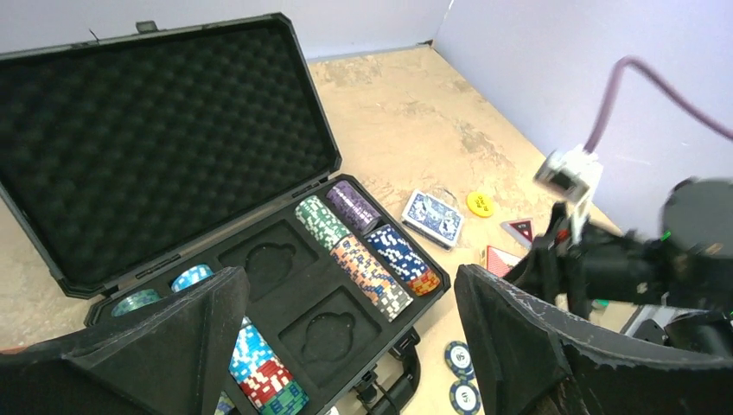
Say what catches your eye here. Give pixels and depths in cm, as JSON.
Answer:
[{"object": "lid", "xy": [156, 130], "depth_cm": 38.1}]

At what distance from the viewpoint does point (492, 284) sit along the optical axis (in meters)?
0.117

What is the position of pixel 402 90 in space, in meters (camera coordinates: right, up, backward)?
(0.063, 0.251, -0.770)

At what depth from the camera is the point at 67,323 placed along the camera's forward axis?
0.358 m

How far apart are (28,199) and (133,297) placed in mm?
120

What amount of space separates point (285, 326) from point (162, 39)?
12.46 inches

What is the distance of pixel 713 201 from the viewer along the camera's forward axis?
232mm

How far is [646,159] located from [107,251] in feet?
2.769

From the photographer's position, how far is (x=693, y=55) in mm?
589

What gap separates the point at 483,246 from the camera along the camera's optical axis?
58.9 cm

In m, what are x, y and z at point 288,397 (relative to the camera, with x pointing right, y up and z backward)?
(-0.073, -0.162, -0.322)

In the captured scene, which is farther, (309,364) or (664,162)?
(664,162)

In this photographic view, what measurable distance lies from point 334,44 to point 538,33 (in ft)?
1.387

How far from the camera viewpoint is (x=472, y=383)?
44.9 centimetres

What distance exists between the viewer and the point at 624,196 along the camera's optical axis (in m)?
0.734

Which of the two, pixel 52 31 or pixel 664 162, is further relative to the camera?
pixel 664 162

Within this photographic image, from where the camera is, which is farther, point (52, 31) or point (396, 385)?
point (52, 31)

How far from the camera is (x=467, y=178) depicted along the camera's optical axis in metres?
0.671
